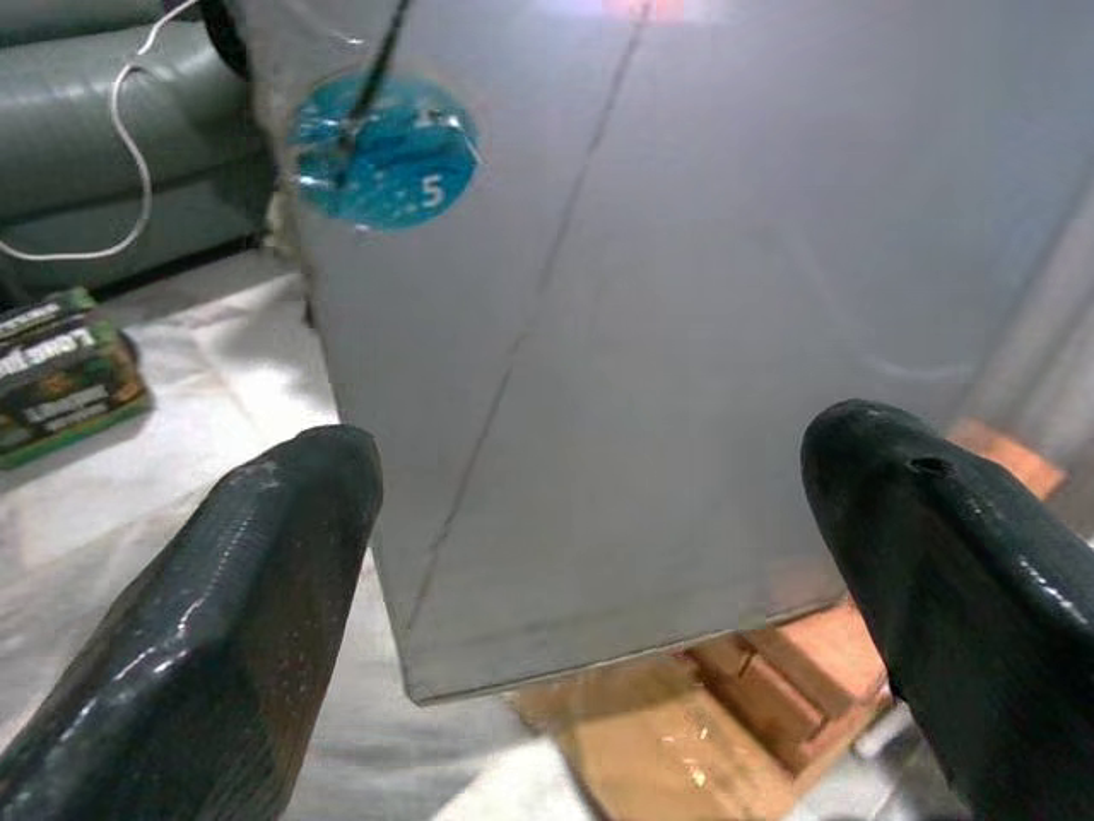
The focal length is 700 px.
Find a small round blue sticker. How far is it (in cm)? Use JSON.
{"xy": [412, 163], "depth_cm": 28.0}
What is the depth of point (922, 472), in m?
0.074
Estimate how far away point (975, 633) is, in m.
0.065
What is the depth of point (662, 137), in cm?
29.9
